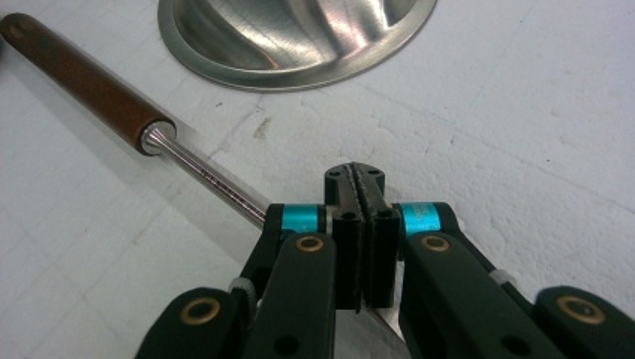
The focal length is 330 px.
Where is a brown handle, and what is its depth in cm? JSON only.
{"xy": [125, 111], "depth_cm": 13.0}
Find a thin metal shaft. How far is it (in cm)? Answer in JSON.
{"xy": [159, 138], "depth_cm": 13.0}
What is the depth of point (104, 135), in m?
0.143
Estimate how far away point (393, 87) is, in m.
0.133
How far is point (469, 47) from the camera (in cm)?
13.7
